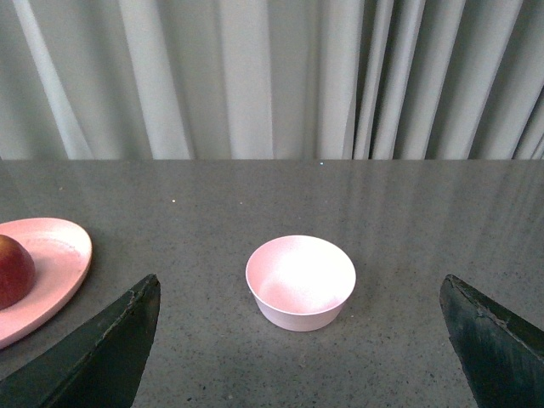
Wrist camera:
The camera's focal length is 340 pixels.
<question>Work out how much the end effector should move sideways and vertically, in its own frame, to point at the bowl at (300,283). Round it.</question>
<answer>1 inch right, 9 inches down</answer>
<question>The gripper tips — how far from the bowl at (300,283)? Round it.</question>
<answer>13 inches</answer>
